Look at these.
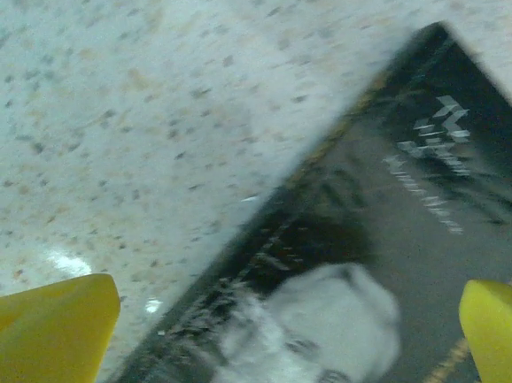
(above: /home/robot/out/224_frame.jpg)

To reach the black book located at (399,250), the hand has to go right.
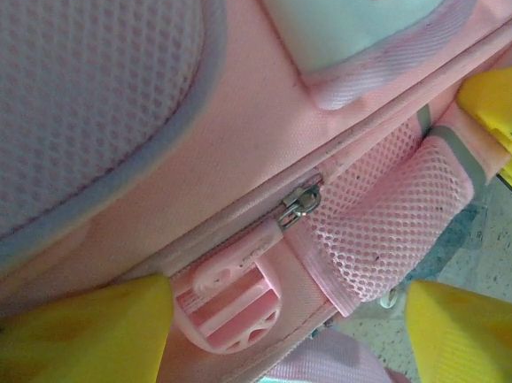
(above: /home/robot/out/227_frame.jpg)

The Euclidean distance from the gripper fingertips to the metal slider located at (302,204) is 1 in.
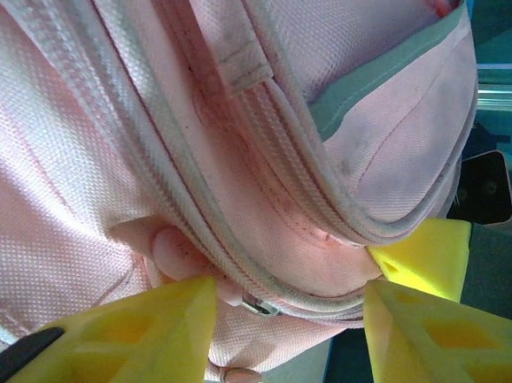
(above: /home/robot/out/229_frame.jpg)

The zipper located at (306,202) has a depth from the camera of 4 in.
